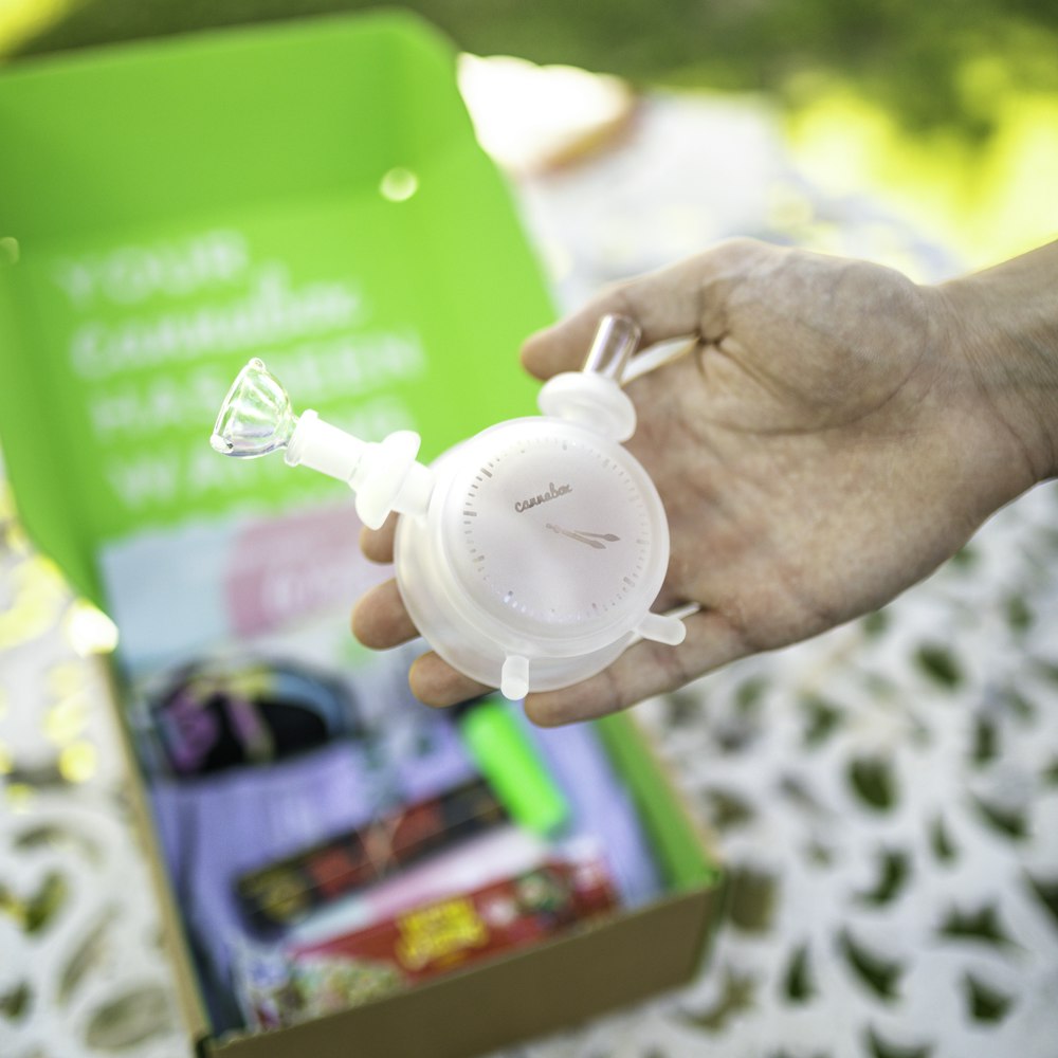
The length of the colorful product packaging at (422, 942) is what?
134 mm
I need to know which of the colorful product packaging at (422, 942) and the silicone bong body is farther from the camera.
the colorful product packaging
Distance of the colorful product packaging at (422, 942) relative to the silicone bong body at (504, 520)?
169 mm
